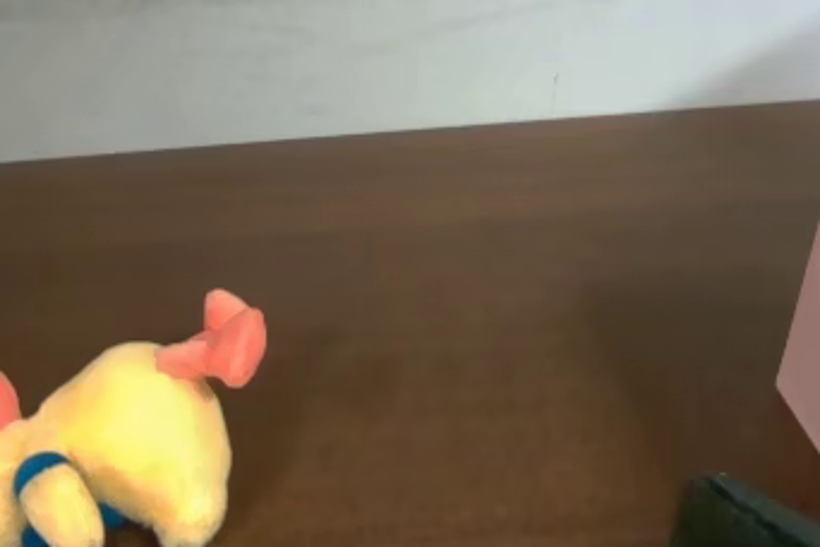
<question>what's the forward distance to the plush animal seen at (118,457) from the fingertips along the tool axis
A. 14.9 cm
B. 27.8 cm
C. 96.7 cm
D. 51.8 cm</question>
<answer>A. 14.9 cm</answer>
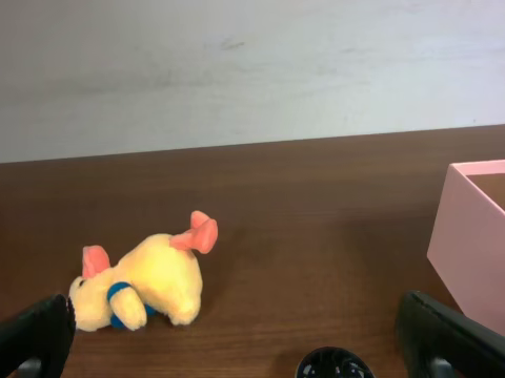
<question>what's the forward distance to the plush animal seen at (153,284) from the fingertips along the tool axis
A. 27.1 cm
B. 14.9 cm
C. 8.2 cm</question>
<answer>B. 14.9 cm</answer>
